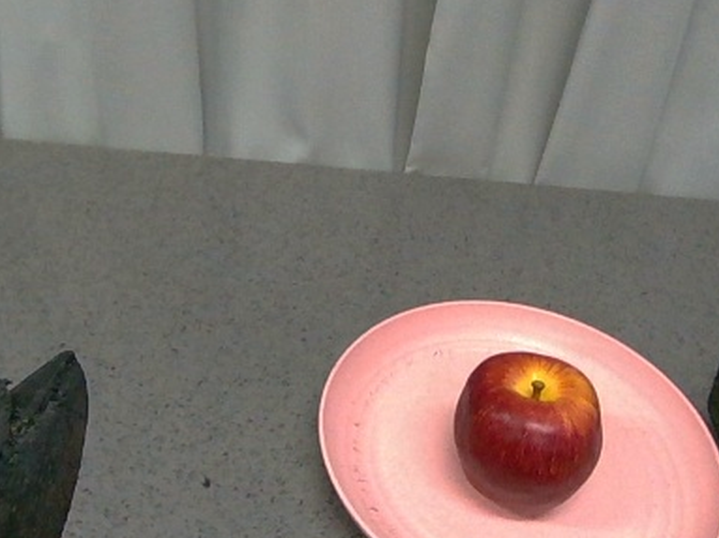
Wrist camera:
Query: In the camera view, is neither 'the gripper is right of the apple' nor 'the apple is left of the gripper' false?
Options: no | yes
Result: no
Query: Which border of the image, right or left, is farther from the apple?
Options: left | right
Result: left
